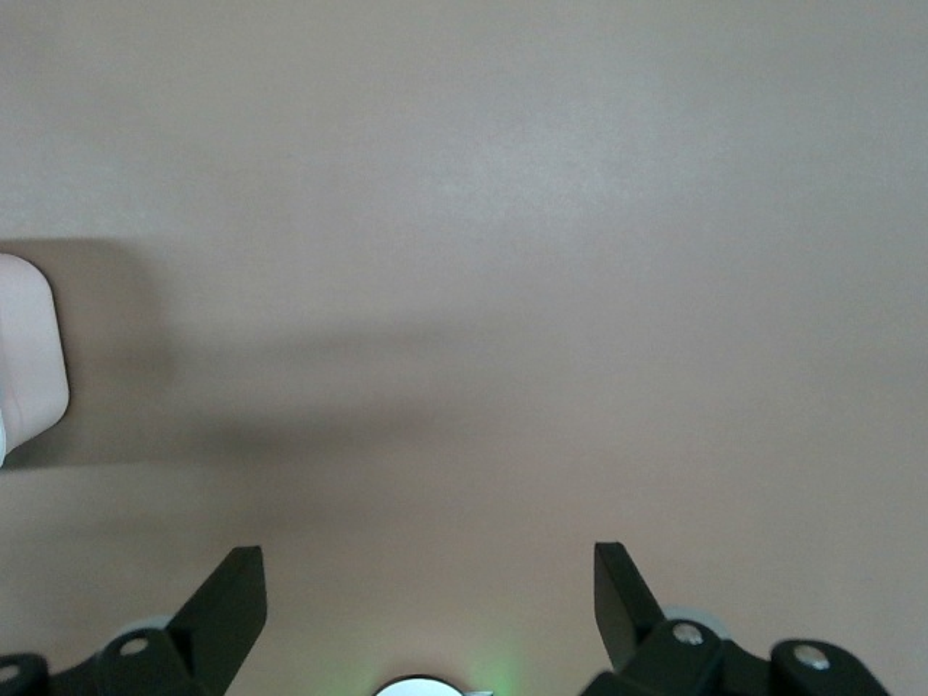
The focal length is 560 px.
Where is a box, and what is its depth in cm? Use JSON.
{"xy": [29, 364], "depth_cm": 54.0}
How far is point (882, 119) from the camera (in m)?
0.586
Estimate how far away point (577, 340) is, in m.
0.627
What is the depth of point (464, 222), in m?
0.600
